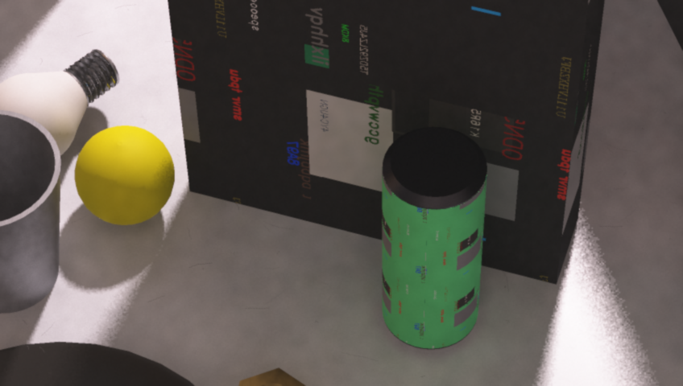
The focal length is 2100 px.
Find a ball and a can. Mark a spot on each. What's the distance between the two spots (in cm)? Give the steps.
Ball: at (124, 174), depth ≈ 116.4 cm
Can: at (432, 236), depth ≈ 106.4 cm
Offset in the image plane ≈ 16.9 cm
Depth offset = 116.4 - 106.4 = 10.0 cm
Straight-line distance = √(offset in the image plane² + depth offset²) = √(16.9² + 10.0²) = 19.6 cm
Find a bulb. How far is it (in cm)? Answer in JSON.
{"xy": [60, 94], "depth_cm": 120.7}
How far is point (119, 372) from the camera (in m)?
1.121
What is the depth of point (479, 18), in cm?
102.7
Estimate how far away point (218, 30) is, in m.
1.098
